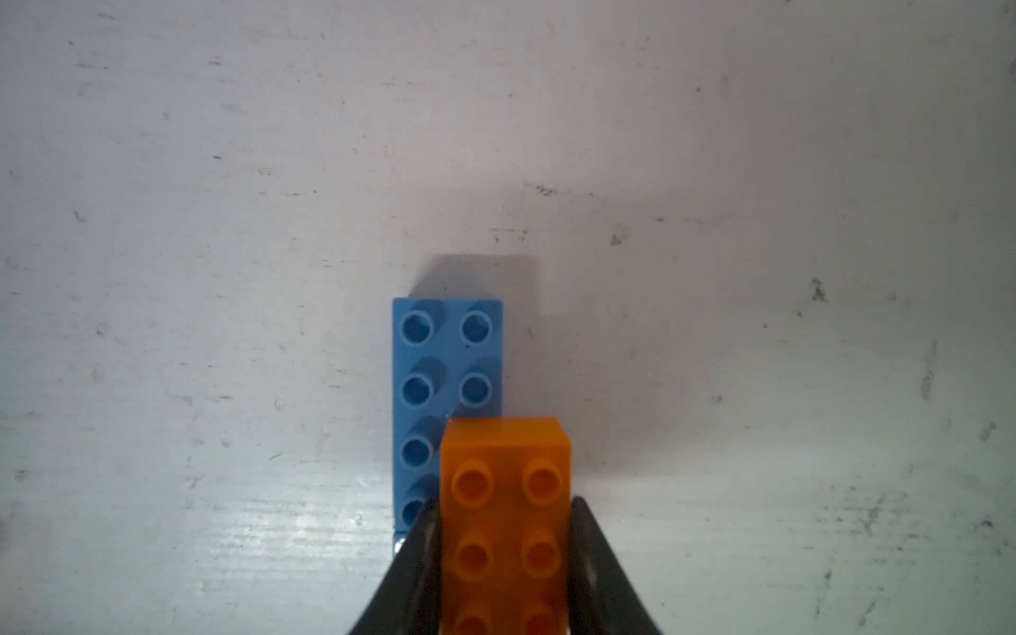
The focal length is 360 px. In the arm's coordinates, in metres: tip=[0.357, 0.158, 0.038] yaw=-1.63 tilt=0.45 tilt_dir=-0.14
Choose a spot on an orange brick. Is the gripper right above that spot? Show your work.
Orange brick: at (506, 523)
Spot straight below the gripper: (506, 517)
Error right in the image ≈ 0.000 m
Error up in the image ≈ 0.005 m
Image right, in the arm's axes = (cos(yaw), sin(yaw)) = (cos(-1.63), sin(-1.63)) = (-0.059, -0.998)
Image up, in the arm's axes = (-sin(yaw), cos(yaw)) = (0.998, -0.059)
Move = error right * image right + error up * image up = 0.000 * (-0.059, -0.998) + 0.005 * (0.998, -0.059) = (0.005, 0.000) m
Goal = tip + move = (0.357, 0.158) + (0.005, 0.000) = (0.362, 0.158) m
Length of the move = sqrt(0.005^2 + 0.000^2) = 0.005 m
Lined up (within 0.02 m)? 0.005 < 0.02, so yes
